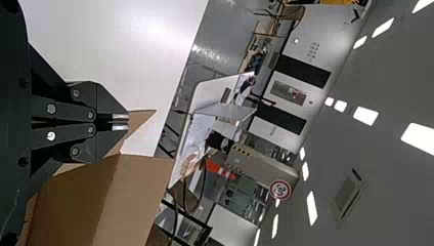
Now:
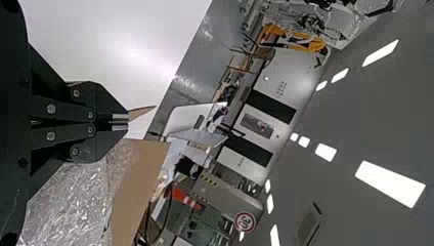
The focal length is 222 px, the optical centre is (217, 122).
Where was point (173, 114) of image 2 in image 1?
[197, 90]
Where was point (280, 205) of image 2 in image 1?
[317, 173]
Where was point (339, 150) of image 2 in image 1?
[381, 112]
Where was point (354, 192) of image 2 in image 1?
[399, 157]
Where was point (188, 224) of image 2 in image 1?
[225, 193]
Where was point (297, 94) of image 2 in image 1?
[331, 55]
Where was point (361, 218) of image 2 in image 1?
[408, 184]
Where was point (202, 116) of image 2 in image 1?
[228, 89]
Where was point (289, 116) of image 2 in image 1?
[322, 80]
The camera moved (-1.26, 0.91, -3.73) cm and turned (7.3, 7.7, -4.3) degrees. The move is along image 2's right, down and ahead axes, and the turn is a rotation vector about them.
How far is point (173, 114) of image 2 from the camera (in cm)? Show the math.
Match in image 1: (197, 90)
Lens distortion: small
With the camera's turn undone = (197, 90) rotated by (-7.3, -7.7, 4.3) degrees = (168, 116)
Disparity in x = 168 - 173 = -5 px, too small to triangulate
Depth ≈ 101.6 cm
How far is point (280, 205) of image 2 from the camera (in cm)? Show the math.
Match in image 1: (317, 173)
Lens distortion: small
With the camera's turn undone = (317, 173) rotated by (-7.3, -7.7, 4.3) degrees = (281, 207)
Disparity in y = 207 - 205 = 2 px, too small to triangulate
Depth ≈ 619.1 cm
